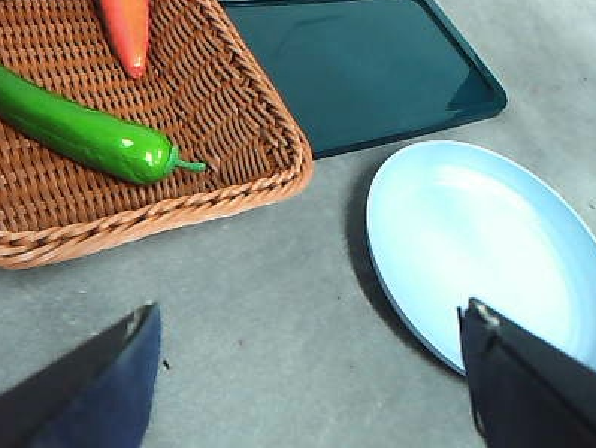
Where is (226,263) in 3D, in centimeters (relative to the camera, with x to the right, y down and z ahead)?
(-4.2, 2.3, 40.0)

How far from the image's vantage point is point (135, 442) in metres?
0.12

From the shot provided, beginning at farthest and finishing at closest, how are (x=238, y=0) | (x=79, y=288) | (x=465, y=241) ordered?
(x=238, y=0)
(x=465, y=241)
(x=79, y=288)

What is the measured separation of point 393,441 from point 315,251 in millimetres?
121

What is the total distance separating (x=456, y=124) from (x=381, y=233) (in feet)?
0.49

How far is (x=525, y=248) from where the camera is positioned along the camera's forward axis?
0.51 metres

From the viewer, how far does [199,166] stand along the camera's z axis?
38.1 cm

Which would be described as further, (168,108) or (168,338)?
(168,108)

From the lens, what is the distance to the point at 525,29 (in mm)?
699

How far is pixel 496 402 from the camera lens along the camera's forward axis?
114 mm

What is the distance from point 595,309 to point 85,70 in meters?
0.38

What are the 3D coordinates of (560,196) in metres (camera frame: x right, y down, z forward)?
(0.220, -0.023, 0.563)

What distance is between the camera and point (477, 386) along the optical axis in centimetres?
12.2

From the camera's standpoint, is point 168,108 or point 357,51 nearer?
point 168,108

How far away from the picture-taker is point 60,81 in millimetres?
411

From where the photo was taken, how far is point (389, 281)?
1.394 ft

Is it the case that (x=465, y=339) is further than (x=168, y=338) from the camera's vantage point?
No

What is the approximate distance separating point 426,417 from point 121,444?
310 millimetres

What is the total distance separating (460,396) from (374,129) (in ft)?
0.68

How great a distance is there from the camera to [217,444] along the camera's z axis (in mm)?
341

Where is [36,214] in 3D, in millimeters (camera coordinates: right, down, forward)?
(-137, -5, 360)

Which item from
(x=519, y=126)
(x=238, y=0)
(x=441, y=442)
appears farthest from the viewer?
(x=519, y=126)

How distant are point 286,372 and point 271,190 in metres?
0.10
